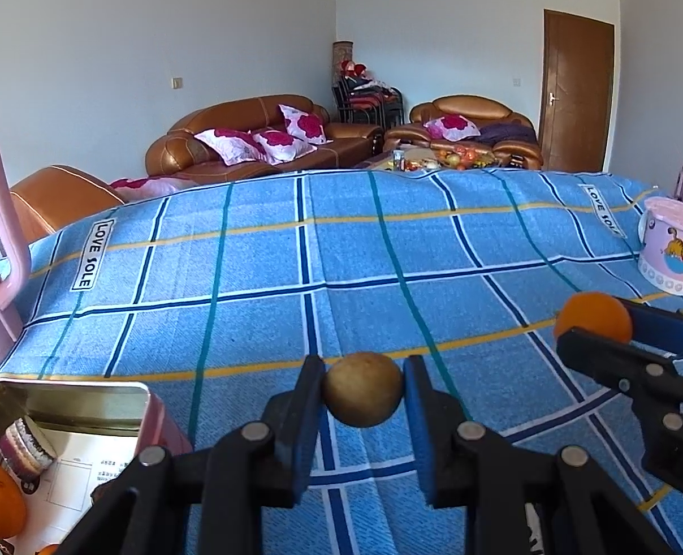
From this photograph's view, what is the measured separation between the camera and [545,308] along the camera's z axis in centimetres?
24.5

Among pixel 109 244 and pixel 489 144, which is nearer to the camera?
pixel 109 244

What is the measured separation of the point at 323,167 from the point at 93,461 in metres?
2.493

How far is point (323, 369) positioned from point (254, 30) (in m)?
3.529

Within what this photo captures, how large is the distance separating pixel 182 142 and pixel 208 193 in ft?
6.828

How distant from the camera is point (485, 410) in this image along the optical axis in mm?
176

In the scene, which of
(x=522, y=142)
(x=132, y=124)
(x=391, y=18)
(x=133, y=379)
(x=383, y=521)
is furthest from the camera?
(x=391, y=18)

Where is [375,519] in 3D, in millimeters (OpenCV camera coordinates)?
(13, 108, 127)

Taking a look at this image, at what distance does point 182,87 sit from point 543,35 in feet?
12.369

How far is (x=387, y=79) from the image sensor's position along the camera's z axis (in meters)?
3.740

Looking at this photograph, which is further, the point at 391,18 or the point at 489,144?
the point at 391,18

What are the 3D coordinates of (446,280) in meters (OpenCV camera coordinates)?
(0.088, 0.002, 0.281)

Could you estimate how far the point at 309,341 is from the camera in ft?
0.762

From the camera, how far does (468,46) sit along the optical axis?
3.154 m

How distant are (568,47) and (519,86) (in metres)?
0.851

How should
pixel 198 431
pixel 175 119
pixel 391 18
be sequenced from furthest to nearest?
pixel 391 18 > pixel 175 119 > pixel 198 431

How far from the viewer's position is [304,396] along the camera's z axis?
0.094 meters

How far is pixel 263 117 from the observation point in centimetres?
264.8

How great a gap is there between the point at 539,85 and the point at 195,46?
3.565 metres

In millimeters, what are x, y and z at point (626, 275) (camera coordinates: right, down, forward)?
(308, -2, 281)

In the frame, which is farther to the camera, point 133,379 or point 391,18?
point 391,18

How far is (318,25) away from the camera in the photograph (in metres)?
3.336

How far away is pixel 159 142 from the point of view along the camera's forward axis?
81.01 inches
